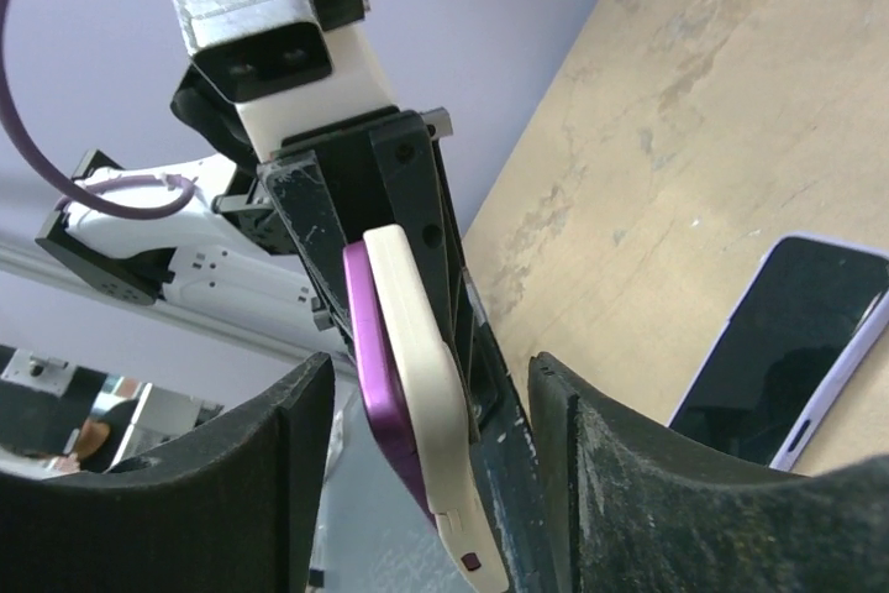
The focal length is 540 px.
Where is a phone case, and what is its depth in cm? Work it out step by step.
Pixel: (429, 376)
Edge pixels: (410, 417), (464, 404)
Apparent span = sqrt((464 - 410)^2 + (417 - 404)^2) = 56 px
True span: about 1.2 cm
Distance from the camera = focal length * true span / apparent span = 540 * 1.2 / 56 = 11.6 cm
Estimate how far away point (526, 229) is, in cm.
64.1
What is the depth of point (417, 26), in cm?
69.6
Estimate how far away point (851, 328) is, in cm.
25.7
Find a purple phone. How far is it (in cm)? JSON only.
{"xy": [374, 358], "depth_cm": 12.6}
